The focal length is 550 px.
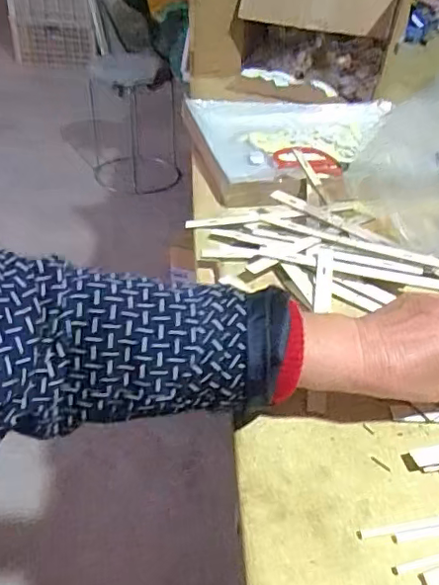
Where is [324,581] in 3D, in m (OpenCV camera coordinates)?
(0.063, 0.171, 0.322)

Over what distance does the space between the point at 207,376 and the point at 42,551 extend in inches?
35.75

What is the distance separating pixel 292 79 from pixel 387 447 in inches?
34.46

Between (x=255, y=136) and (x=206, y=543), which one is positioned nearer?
(x=255, y=136)

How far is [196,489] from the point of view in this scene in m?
1.181

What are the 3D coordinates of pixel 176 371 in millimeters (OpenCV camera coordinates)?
(-26, 49, 346)

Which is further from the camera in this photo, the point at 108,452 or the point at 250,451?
the point at 108,452

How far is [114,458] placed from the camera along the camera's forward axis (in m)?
1.217

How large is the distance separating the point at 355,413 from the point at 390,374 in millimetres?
73

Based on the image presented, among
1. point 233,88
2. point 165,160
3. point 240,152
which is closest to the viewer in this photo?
point 240,152

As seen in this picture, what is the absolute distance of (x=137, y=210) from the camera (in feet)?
7.176

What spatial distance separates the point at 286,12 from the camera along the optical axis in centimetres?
100.8

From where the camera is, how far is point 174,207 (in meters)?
2.135

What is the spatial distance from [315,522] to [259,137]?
24.93 inches

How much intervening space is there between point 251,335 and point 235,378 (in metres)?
0.029

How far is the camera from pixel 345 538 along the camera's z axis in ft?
1.133

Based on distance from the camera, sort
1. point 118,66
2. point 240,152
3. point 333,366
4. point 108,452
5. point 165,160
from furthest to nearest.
1. point 165,160
2. point 118,66
3. point 108,452
4. point 240,152
5. point 333,366

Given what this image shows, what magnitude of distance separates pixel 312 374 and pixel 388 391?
0.181 feet

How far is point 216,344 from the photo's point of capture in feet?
1.143

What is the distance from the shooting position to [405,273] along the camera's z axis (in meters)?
0.539

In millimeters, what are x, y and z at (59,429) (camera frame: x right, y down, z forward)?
(-104, 90, 366)

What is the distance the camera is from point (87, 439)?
48.37 inches

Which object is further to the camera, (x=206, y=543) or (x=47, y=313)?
(x=206, y=543)
